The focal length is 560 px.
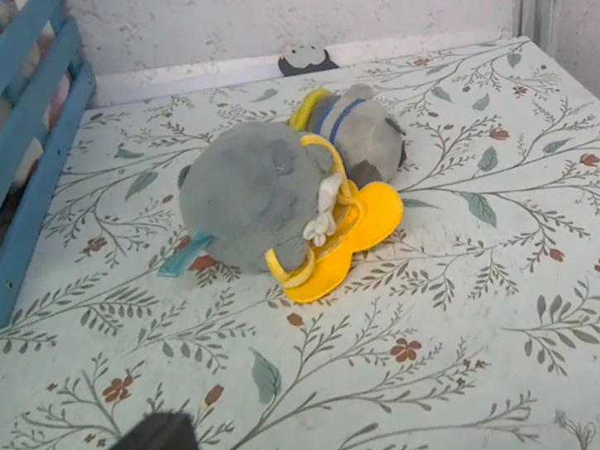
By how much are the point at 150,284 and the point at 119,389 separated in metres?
0.066

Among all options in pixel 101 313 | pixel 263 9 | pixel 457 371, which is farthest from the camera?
pixel 263 9

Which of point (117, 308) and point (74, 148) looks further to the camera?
point (74, 148)

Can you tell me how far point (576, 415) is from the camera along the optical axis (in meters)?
0.247

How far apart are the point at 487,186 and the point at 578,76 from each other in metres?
0.256

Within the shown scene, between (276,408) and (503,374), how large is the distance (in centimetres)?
10.9

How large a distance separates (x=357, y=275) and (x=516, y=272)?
9.4cm

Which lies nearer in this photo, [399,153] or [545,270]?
[545,270]

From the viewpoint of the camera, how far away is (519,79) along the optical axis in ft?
1.568

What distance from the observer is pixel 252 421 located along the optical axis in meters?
0.285

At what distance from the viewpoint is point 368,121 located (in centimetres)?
36.2

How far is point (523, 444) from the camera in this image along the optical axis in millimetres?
245

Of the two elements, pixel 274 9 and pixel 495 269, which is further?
pixel 274 9

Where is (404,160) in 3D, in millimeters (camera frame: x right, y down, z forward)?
(74, -43, 387)

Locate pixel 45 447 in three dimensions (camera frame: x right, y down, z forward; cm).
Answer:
(-10.4, 8.7, 30.0)

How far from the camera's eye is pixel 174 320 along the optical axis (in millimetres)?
341

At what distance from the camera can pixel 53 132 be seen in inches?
18.69

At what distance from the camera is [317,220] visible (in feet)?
1.030

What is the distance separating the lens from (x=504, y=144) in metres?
0.408

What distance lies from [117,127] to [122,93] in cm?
8.1

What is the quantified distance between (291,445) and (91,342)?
0.128m

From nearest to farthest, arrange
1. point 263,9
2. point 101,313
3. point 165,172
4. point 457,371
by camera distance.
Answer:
point 457,371, point 101,313, point 165,172, point 263,9

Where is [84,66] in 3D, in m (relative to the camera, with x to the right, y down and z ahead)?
(-0.188, -0.140, 0.565)
